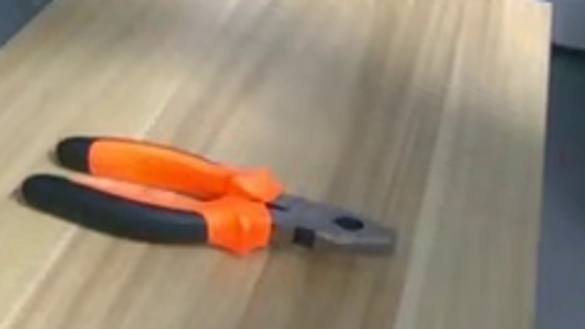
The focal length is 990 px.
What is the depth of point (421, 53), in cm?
59.1
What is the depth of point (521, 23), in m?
0.642
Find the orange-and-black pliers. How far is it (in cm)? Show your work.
Pixel: (163, 195)
Endpoints: (42, 174), (393, 233)
Span in pixels = sqrt((393 - 42)^2 + (233 - 174)^2) = 356 px
Real span ≈ 15.3 cm
Distance from the camera = focal length * real span / span in pixels = 990 * 15.3 / 356 = 42.5 cm
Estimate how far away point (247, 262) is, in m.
0.418
